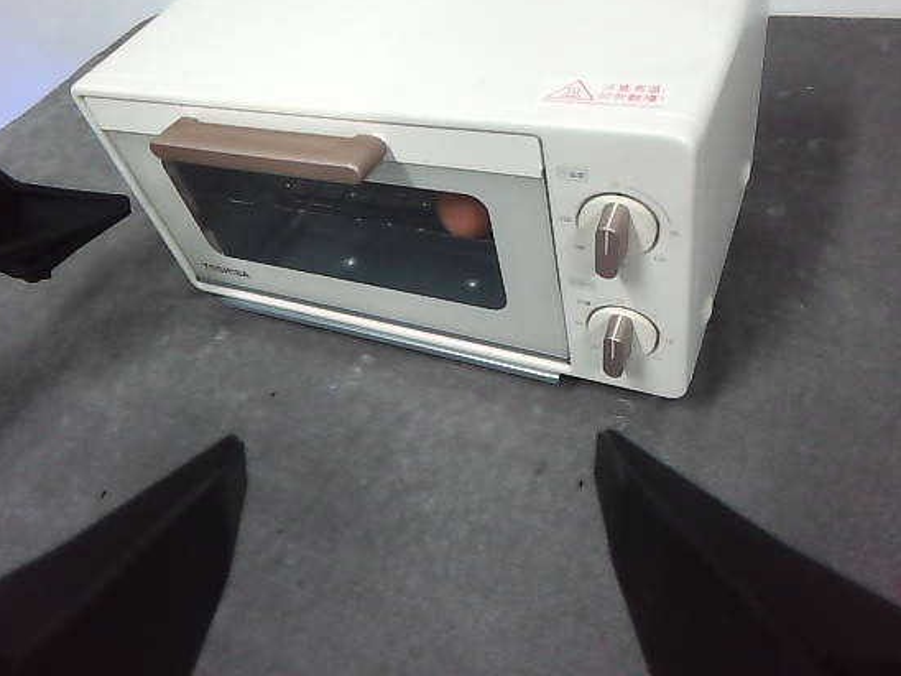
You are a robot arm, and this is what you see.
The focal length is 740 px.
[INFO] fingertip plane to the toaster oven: 23.8 cm
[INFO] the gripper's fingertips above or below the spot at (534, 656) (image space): Above
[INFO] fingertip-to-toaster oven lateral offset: Right by 1.8 cm
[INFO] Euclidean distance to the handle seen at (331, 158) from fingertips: 25.1 cm
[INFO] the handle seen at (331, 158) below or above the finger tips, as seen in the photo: Above
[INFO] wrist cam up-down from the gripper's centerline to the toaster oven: Up by 0.7 cm
